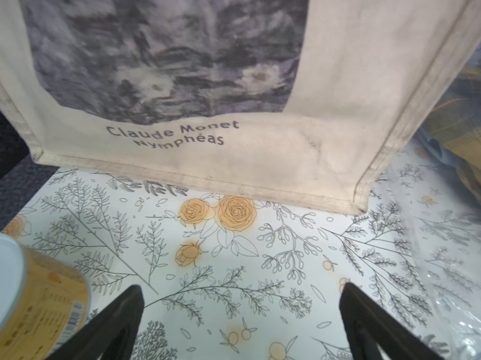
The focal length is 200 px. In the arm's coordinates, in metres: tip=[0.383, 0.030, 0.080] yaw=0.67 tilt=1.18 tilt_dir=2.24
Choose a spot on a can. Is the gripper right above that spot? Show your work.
Can: pixel (17, 298)
Spot straight below the gripper: (238, 317)
Error right in the picture ≈ -0.110 m
Error up in the picture ≈ 0.000 m
Picture right, in the arm's axes = (cos(yaw), sin(yaw)) = (cos(0.67), sin(0.67)) = (0.784, 0.621)
Picture up, in the arm's axes = (-sin(yaw), cos(yaw)) = (-0.621, 0.784)
Move = error right × picture right + error up × picture up = -0.110 × (0.784, 0.621) + 0.000 × (-0.621, 0.784) = (-0.086, -0.068) m
Goal = tip + move = (0.383, 0.030) + (-0.086, -0.068) = (0.297, -0.038) m
Distance to move = √((-0.086)² + (-0.068)²) = 0.110 m
Lined up (within 0.02 m)? 0.110 ≥ 0.02, so no
